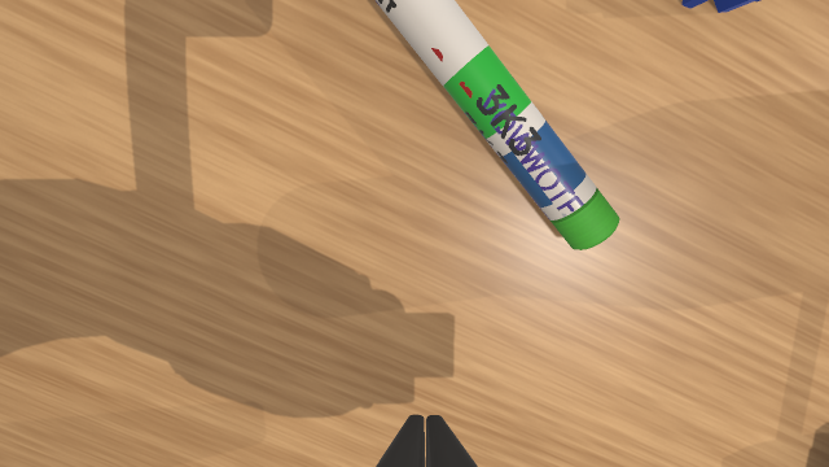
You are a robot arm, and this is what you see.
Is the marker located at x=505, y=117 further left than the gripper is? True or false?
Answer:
false
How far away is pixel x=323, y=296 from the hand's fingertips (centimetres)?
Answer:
~5.4 centimetres
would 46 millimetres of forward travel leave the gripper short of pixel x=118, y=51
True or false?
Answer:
false
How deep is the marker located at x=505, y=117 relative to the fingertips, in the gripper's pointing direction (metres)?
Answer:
~0.007 metres
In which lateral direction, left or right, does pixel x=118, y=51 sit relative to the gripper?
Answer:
left
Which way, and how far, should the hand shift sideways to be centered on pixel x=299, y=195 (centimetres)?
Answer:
4.0 centimetres to the left
